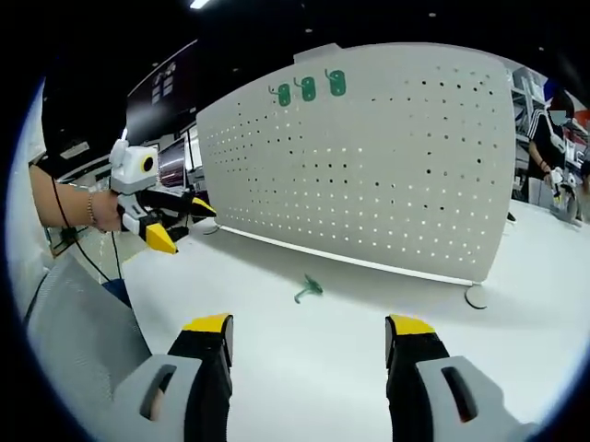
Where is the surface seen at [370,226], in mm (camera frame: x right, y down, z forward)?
(105, 1, 312)

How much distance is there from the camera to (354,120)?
253mm

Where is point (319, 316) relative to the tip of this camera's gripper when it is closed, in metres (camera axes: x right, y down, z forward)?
(0.007, 0.070, 0.123)

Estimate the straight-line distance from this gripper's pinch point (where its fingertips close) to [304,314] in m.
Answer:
0.147

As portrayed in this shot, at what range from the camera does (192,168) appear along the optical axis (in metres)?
4.526

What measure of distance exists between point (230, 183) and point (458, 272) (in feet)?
1.760

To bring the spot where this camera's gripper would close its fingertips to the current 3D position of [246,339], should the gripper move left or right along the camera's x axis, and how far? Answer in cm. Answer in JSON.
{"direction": "left", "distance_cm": 9.0}

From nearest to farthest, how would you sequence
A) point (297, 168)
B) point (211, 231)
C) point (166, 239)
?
1. point (166, 239)
2. point (297, 168)
3. point (211, 231)

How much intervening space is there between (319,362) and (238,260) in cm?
28.9

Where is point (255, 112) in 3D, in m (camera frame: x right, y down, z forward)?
(-0.103, -0.231, 0.339)

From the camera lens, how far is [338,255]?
14.60 inches

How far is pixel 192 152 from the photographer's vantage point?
15.579ft

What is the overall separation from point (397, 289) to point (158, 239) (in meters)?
0.345

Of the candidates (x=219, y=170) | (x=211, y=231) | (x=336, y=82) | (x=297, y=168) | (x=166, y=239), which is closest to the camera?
(x=166, y=239)

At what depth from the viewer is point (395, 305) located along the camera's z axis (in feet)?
0.813

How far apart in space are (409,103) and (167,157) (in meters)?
1.040

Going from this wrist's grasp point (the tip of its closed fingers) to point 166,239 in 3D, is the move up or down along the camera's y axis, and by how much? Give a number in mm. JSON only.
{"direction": "up", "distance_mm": 40}

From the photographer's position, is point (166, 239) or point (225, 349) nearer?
point (225, 349)

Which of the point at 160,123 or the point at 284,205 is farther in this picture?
the point at 160,123

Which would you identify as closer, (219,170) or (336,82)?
(336,82)

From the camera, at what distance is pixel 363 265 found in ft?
1.140

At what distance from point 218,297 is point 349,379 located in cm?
24.4

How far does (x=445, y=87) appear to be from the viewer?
159mm

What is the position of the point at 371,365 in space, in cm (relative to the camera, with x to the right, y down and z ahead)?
(7.3, 15.6, 16.9)

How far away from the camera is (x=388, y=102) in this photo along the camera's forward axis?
0.704 feet

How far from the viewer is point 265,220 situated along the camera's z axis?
0.445m

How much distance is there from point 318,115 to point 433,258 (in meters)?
0.298
